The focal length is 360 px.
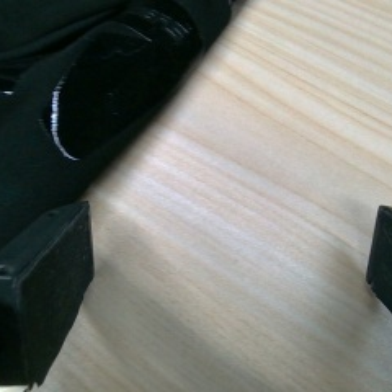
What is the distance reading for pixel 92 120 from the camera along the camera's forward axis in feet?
0.346

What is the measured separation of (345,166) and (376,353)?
5.8 centimetres

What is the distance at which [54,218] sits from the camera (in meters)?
0.079

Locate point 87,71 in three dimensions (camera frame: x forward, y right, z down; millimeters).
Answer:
(112, -34, -40)

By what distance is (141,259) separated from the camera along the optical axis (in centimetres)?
10.7

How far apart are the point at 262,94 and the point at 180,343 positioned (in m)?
0.090

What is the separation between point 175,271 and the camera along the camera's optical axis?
10.5 centimetres

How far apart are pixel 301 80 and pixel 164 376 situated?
111 mm

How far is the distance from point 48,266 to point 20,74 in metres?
0.078

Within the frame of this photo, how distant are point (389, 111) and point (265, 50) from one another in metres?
0.052

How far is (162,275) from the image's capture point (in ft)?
0.343

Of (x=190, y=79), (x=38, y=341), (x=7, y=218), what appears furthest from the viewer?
(x=190, y=79)

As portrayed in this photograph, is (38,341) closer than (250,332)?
Yes

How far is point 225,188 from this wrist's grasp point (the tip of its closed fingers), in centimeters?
1.0

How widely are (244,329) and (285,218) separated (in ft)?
0.118

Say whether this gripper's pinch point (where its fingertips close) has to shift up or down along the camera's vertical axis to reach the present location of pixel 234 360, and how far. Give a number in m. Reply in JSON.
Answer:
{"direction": "down", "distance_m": 0.038}

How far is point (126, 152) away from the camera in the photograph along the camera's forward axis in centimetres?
10.5

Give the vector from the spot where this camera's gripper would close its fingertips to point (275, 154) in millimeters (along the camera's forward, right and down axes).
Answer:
(9, 18, -21)

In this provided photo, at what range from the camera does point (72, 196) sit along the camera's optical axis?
0.320ft

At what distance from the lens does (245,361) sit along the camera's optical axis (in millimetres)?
96

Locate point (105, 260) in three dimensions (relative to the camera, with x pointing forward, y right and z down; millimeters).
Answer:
(107, -27, 19)

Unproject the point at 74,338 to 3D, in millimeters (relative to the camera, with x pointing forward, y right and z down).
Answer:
(98, -34, 40)

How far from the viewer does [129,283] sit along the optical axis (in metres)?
0.104

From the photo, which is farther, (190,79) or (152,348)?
(190,79)

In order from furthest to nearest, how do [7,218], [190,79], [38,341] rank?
[190,79]
[7,218]
[38,341]

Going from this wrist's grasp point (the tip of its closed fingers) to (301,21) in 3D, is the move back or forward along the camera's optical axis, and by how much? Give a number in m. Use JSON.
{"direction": "forward", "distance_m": 0.033}

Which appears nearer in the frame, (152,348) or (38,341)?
(38,341)
